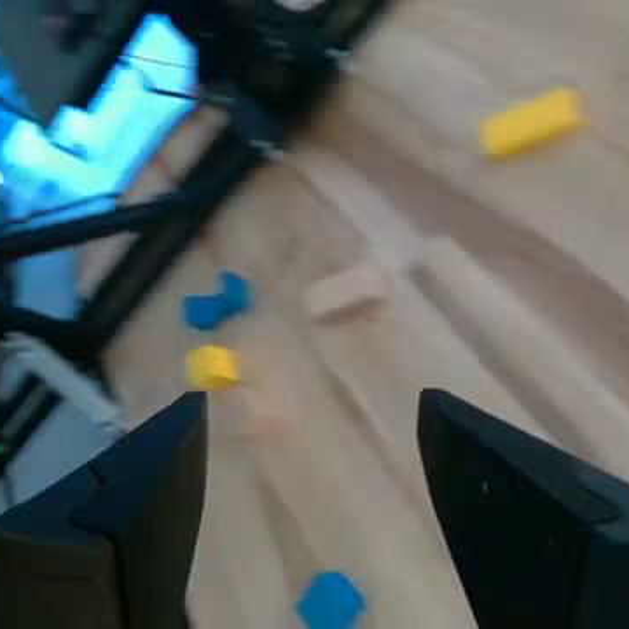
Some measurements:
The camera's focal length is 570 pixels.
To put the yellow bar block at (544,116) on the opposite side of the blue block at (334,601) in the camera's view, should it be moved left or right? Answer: Left.
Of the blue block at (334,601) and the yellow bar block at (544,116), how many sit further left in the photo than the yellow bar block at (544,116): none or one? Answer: One.
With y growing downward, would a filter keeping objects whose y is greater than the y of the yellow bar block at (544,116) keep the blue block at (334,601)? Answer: Yes.
